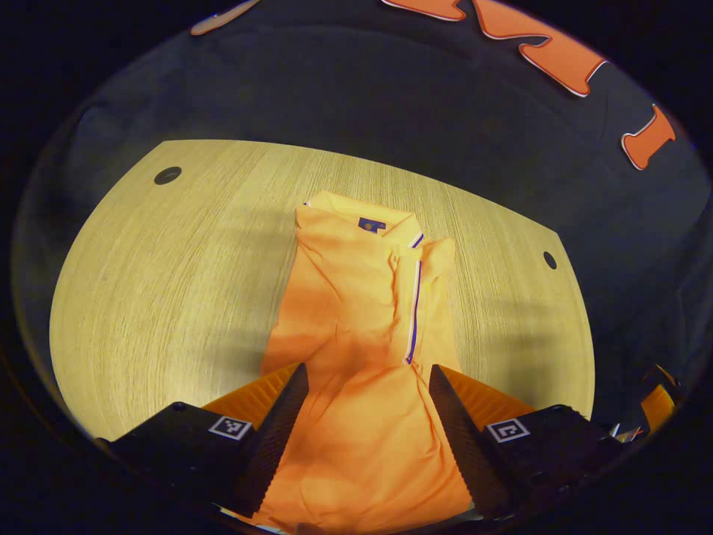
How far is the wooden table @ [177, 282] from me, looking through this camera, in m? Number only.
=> 0.230
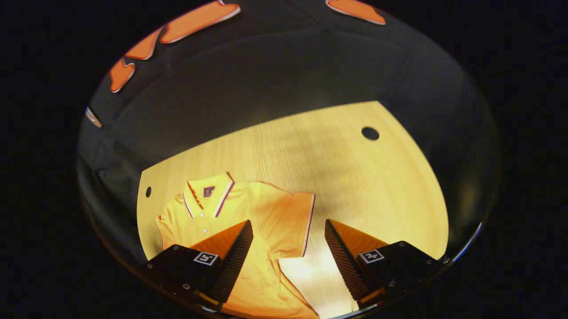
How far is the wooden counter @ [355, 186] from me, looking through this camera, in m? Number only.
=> 0.281
